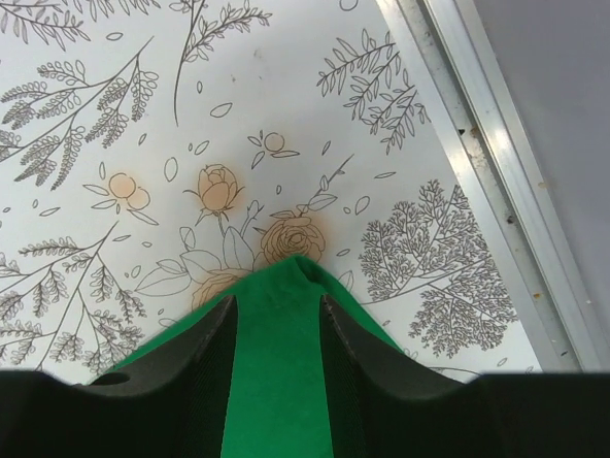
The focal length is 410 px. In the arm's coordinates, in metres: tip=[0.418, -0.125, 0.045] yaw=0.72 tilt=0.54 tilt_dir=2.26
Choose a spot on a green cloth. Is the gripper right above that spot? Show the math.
Green cloth: pixel (276, 453)
Where the gripper would land: (276, 273)
Offset right in the picture ≈ 0.000 m
Offset up in the picture ≈ -0.103 m
Picture right, in the arm's axes = (cos(yaw), sin(yaw)) = (cos(0.72), sin(0.72)) = (0.752, 0.659)
Picture up, in the arm's axes = (-sin(yaw), cos(yaw)) = (-0.659, 0.752)
Move = offset right × picture right + offset up × picture up = 0.000 × (0.752, 0.659) + (-0.103) × (-0.659, 0.752) = (0.068, -0.077) m
New position = tip + move = (0.418, -0.125) + (0.068, -0.077) = (0.486, -0.202) m
Distance to move = √(0.068² + (-0.077)²) = 0.103 m
Lined up (within 0.02 m)? 0.103 ≥ 0.02, so no
